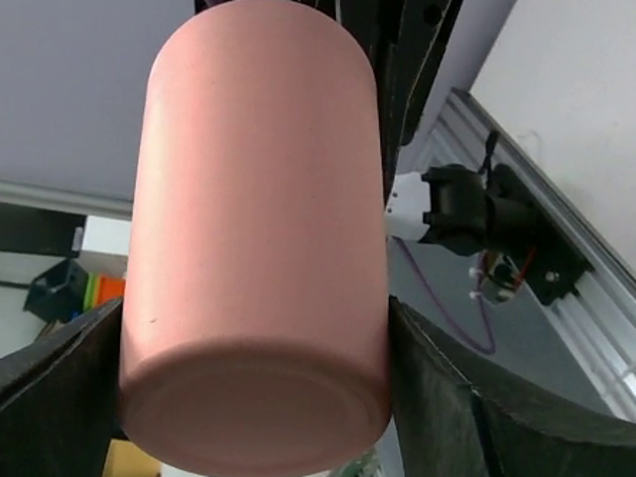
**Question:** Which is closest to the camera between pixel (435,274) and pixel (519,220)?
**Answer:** pixel (519,220)

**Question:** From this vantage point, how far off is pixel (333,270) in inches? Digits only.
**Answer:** 4.7

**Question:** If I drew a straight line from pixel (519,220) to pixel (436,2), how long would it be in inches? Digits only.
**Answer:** 18.5

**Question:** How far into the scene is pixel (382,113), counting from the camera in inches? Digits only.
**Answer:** 8.2

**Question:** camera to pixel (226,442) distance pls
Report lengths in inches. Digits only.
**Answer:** 5.1

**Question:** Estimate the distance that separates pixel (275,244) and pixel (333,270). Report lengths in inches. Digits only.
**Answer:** 0.5

